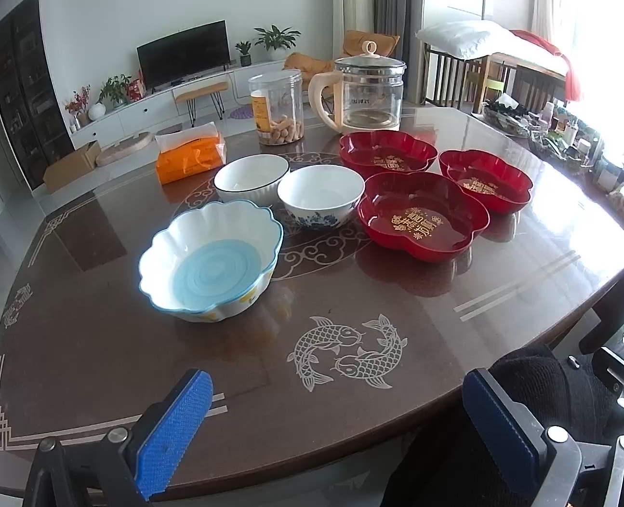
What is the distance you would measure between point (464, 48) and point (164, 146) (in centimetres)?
183.8

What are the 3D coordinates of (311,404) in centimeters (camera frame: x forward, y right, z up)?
(24.0, -0.3, -13.4)

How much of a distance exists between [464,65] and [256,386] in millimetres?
2456

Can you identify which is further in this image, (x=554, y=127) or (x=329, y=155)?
(x=554, y=127)

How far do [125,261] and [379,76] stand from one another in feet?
1.882

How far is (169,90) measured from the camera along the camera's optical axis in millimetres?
2253

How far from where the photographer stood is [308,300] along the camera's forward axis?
324 mm

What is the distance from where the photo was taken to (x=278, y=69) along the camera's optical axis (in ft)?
8.172

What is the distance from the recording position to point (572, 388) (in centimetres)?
16.0

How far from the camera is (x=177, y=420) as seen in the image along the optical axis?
3.16 inches

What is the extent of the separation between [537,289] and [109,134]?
10.753ft

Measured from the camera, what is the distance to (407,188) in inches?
17.08

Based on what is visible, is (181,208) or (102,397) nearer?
(102,397)

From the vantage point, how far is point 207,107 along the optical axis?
2.482 meters

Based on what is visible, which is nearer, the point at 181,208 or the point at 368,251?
the point at 368,251

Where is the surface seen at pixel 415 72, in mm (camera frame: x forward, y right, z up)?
(2219, 883, 1676)

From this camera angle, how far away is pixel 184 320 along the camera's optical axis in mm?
293
